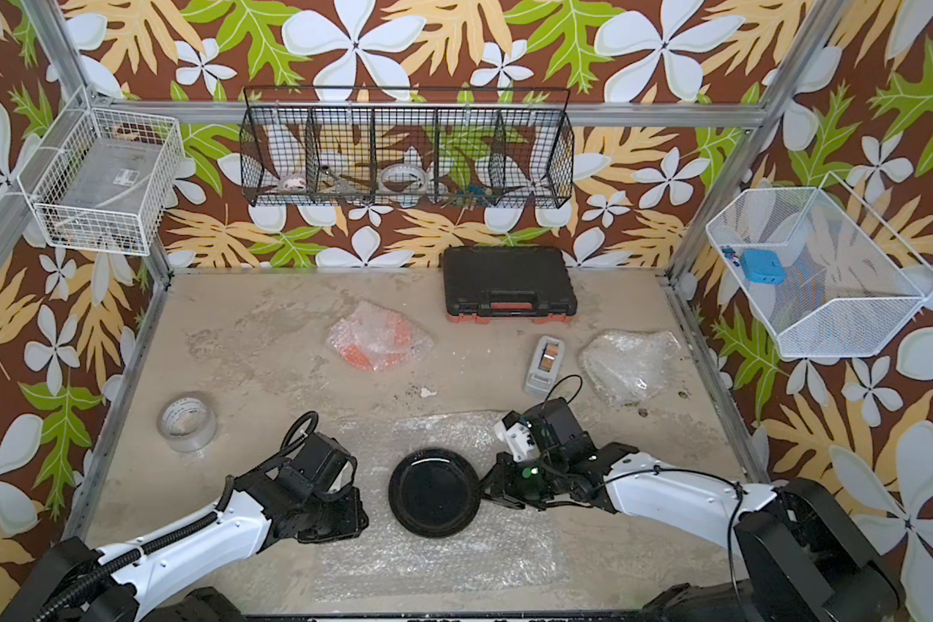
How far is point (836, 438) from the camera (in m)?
0.814
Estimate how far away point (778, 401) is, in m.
0.944
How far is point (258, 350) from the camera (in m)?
1.092
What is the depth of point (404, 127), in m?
0.952
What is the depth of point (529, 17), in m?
0.838
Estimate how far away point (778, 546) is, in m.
0.445
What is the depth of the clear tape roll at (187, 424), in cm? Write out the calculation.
Endpoints: (187, 396), (187, 452)
Physical size ~ 10.0 cm
Apparent size = 452 - 396 = 56 px
Focal length ~ 540 px
Distance = focal length * physical size / apparent size = 540 * 10.0 / 56 = 96.4 cm
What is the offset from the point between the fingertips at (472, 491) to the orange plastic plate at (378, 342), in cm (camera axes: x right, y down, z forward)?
-15.8, -23.6, 16.8
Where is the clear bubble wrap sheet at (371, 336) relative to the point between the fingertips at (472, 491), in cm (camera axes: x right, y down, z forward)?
-17.1, -24.7, 18.3
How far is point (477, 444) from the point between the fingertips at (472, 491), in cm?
9.9
